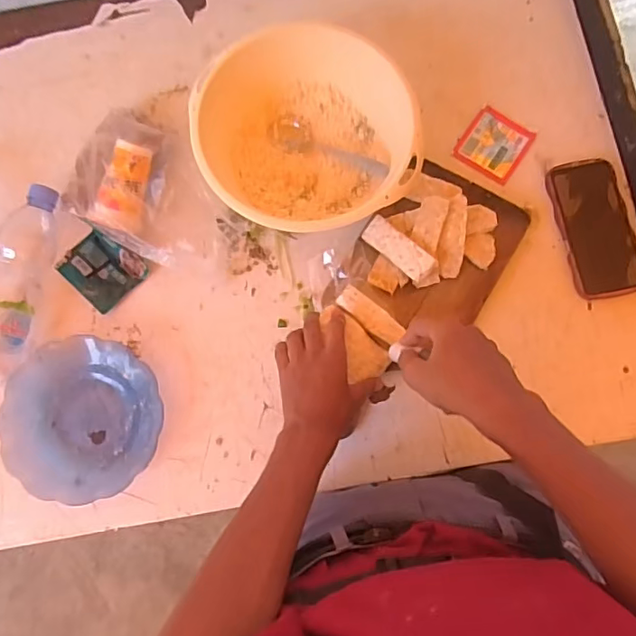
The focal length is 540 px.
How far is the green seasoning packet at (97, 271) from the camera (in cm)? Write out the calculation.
Edges: (78, 242), (129, 293)
True size ≈ 8.8 cm
Size in the image = sqrt((129 - 78)^2 + (293 - 242)^2) = 72 px
Depth = focal length * true size / size in the image = 540 * 8.8 / 72 = 66.0 cm
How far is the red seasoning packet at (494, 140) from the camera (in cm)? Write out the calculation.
Edges: (467, 127), (521, 161)
True size ≈ 8.0 cm
Size in the image = sqrt((521 - 467)^2 + (161 - 127)^2) = 64 px
Depth = focal length * true size / size in the image = 540 * 8.0 / 64 = 67.5 cm
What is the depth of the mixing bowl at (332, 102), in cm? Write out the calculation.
Edges: (189, 128), (421, 128)
True size ≈ 27.4 cm
Size in the image = 421 - 189 = 232 px
Depth = focal length * true size / size in the image = 540 * 27.4 / 232 = 63.8 cm
